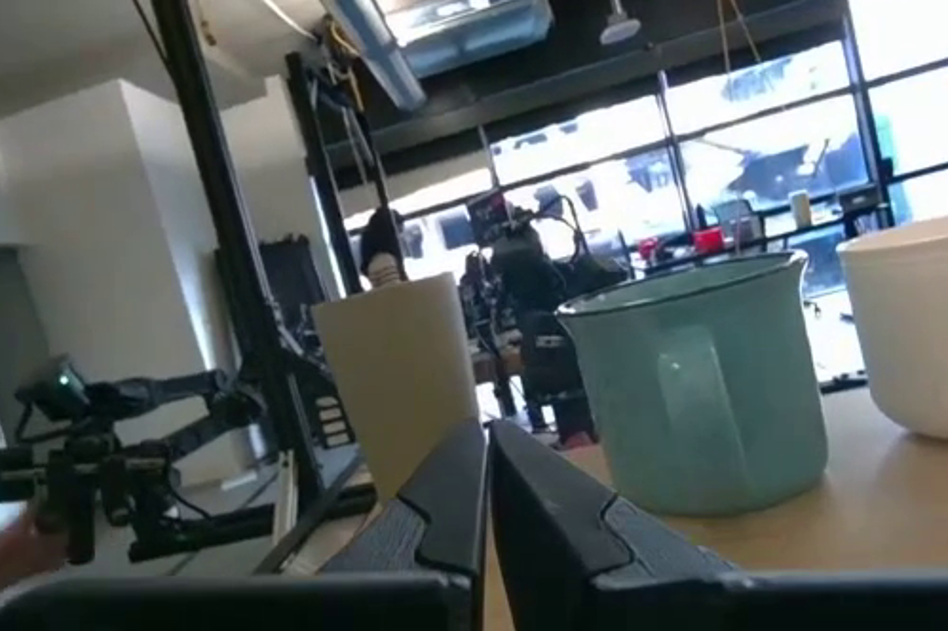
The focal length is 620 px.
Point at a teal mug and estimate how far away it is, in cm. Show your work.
Pixel: (692, 337)
Edge pixels: (594, 417), (813, 369)
Size in the image = √((813 - 594)² + (417 - 369)²) = 224 px
Physical size ≈ 9.7 cm
Depth = focal length · physical size / size in the image = 620 · 9.7 / 224 = 26.8 cm
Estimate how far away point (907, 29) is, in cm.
412.5
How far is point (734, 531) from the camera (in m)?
0.24
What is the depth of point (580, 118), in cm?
457.5
